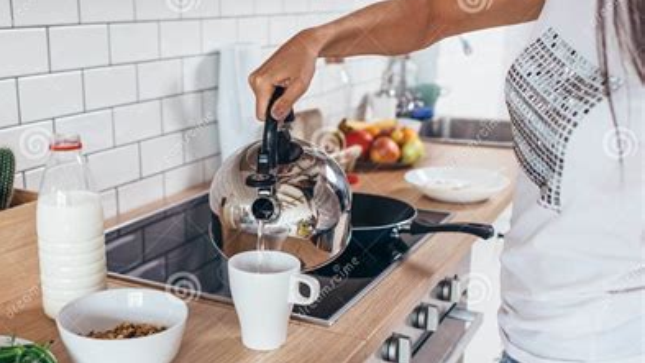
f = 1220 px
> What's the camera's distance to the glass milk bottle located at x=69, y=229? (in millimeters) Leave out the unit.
1559
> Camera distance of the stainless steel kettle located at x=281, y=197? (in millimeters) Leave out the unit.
1581
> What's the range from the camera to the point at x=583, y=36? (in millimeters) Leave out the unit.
1405
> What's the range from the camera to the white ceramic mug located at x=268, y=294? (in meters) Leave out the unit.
1.472
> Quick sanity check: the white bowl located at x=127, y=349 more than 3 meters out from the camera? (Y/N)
N
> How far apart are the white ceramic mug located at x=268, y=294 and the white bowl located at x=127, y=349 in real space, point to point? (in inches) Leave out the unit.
7.6
